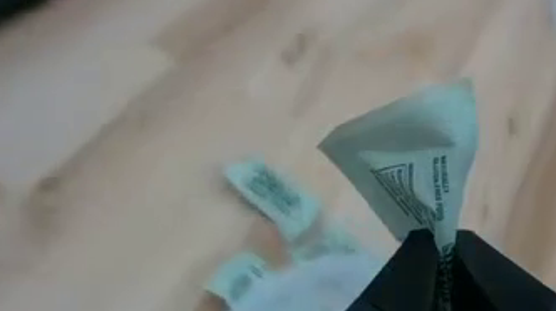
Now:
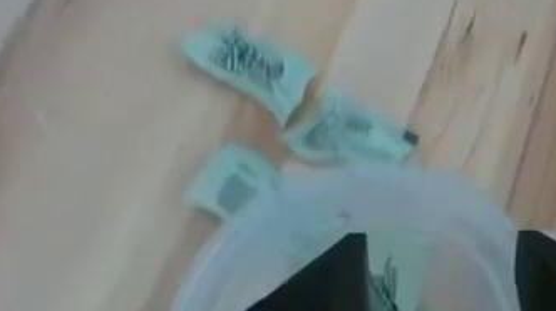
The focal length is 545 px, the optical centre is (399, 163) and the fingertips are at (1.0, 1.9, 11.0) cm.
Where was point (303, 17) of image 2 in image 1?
[320, 166]
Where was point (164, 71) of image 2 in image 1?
[204, 187]
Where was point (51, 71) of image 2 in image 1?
[114, 171]
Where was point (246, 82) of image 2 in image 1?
[268, 204]
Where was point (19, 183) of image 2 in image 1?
[66, 251]
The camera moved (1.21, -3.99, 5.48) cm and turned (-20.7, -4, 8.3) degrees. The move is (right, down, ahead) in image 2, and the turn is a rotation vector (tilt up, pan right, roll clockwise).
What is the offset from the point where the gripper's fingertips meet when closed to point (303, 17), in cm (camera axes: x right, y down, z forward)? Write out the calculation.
In image 1: (320, 166)
Lens distortion: small
Without the rotation = (320, 166) rotated by (20.7, 4, -8.3) degrees = (342, -28)
Disparity in y = -28 - 17 = -45 px
Pixels from centre = -28 - 163 = -191 px
Depth = (focal length * move down - pixels from centre * move ahead) / disparity = (545 * (-3.99) - (-191) * 5.48) / (-45) = (-2174.55 - (-1046.68)) / (-45) = -1127.87 / (-45) = 25.1 cm
Right of the camera = (x - centre x) * depth / focal length = (303 - 399) * 25.1 / 545 = -4.4 cm
Down from the camera = (y - centre y) * depth / focal length = (17 - 163) * 25.1 / 545 = -6.7 cm
From the fingertips = (right, down, depth) - fingertips = (-4.4, -6.7, 25.1) - (1.0, 1.9, 11.0) = (-5.4, -8.6, 14.1) cm
Would closing now pinch that exact spot? no
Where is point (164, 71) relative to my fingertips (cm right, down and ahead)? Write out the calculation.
In image 1: (204, 187)
Lens distortion: small
Without the rotation = (204, 187) rotated by (20.7, 4, -8.3) degrees = (230, 13)
Disparity in x = 230 - 164 = 66 px
Pixels from centre = 230 - 399 = -169 px
Depth = (focal length * move right - pixels from centre * move ahead) / disparity = (545 * 1.21 - (-169) * 5.48) / 66 = (659.45 - (-926.12)) / 66 = 1585.57 / 66 = 24.0 cm
Right of the camera = (x - centre x) * depth / focal length = (164 - 399) * 24.0 / 545 = -10.3 cm
Down from the camera = (y - centre y) * depth / focal length = (71 - 163) * 24.0 / 545 = -4.1 cm
From the fingertips = (right, down, depth) - fingertips = (-10.3, -4.1, 24.0) - (1.0, 1.9, 11.0) = (-11.3, -6.0, 13.0) cm
Would closing now pinch that exact spot? no
